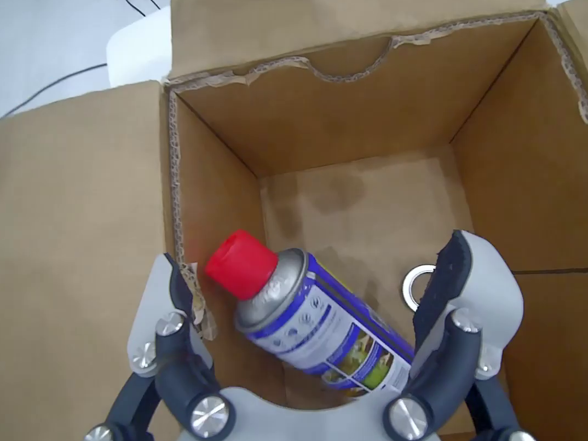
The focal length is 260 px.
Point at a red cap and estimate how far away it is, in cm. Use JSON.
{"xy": [241, 257], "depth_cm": 13.8}
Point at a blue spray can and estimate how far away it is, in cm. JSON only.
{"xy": [318, 320], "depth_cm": 13.7}
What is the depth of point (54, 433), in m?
0.118
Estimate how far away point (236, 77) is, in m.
0.148
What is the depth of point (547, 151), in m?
0.145
